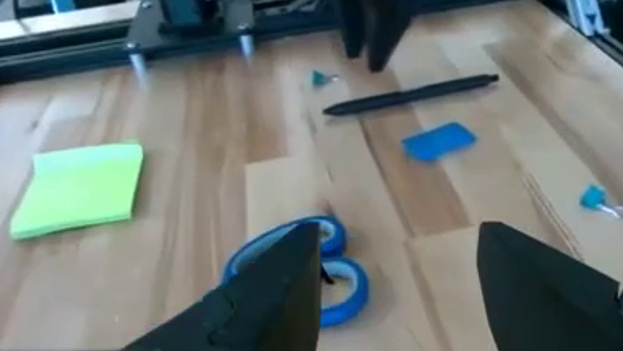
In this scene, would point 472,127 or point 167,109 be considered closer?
point 472,127

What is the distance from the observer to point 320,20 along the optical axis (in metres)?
0.54

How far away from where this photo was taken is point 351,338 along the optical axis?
26.3 centimetres

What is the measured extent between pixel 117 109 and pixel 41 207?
0.13 meters

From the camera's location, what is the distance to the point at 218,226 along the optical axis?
34.1 centimetres

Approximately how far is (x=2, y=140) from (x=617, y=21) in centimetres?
63.2

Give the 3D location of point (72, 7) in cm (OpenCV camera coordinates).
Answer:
(-68.5, -48.5, 156.1)

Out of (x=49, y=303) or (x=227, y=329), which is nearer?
(x=227, y=329)

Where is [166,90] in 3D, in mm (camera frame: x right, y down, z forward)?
(-131, -78, 492)

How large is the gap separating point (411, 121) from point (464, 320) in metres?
0.18

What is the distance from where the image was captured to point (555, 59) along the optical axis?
438 millimetres

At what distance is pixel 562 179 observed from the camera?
1.059 feet

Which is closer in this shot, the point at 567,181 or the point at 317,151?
the point at 567,181

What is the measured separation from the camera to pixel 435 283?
279 millimetres

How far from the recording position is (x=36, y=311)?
1.018 ft

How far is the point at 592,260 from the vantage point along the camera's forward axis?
0.892 feet

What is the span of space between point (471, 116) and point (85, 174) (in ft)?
0.94

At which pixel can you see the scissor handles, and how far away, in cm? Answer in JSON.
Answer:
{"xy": [357, 290], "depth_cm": 26.9}
